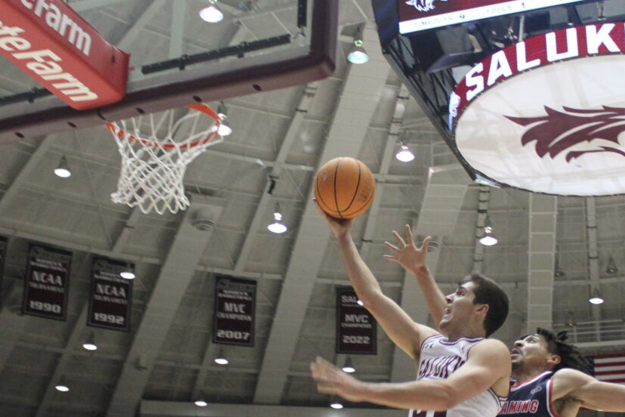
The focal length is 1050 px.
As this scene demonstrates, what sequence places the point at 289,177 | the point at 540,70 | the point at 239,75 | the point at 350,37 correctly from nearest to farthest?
the point at 239,75, the point at 540,70, the point at 350,37, the point at 289,177

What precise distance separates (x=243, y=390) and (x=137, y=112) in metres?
27.8

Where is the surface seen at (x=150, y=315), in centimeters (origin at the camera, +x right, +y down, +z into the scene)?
(-449, 301, 2989)

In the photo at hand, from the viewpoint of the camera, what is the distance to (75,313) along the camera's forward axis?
104 feet

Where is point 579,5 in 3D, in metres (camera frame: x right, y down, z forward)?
(3.13, -2.38, 12.28)

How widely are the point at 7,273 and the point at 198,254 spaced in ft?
18.8

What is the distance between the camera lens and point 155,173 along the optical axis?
51.3ft

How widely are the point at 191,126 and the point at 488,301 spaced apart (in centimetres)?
1771

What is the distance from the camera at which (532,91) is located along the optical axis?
11.8 meters

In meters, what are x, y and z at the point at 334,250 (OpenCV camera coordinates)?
(0.65, 1.20, 30.05)

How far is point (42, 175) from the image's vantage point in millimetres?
26651

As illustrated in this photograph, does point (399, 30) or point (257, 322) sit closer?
point (399, 30)

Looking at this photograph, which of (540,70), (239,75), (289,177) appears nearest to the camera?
(239,75)

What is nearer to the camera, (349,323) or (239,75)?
(239,75)

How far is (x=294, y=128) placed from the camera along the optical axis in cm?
2474

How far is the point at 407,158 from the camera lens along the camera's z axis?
23536 millimetres

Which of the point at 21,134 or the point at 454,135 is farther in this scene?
the point at 454,135

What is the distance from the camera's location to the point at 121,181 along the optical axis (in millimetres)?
15655

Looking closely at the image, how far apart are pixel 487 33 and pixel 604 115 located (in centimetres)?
170

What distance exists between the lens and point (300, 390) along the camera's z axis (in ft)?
116

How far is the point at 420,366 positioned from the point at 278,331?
26.3m

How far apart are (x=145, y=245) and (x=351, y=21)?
425 inches

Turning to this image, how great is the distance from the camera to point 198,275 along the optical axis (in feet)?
101
